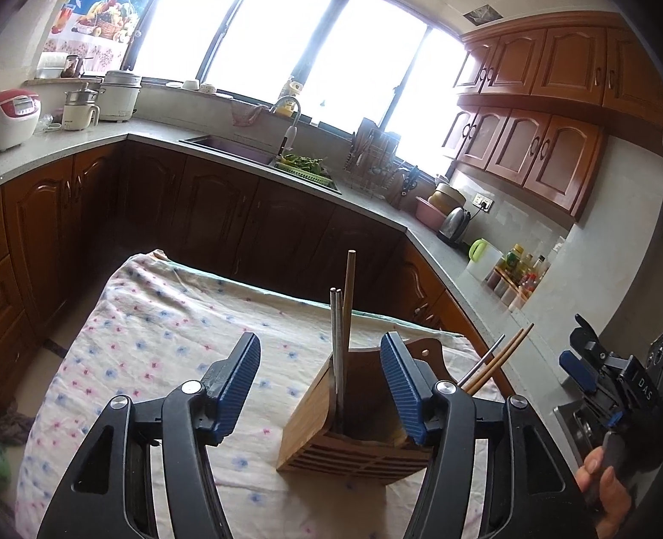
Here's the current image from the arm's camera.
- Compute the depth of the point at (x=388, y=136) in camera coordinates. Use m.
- 1.350 m
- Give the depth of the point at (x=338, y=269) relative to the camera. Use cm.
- 131.9 cm
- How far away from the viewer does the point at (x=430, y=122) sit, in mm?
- 1647 mm
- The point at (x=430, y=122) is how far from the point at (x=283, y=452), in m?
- 2.070 m
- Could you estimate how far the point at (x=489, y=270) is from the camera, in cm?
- 104.2 cm
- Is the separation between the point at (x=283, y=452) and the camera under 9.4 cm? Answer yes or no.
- no
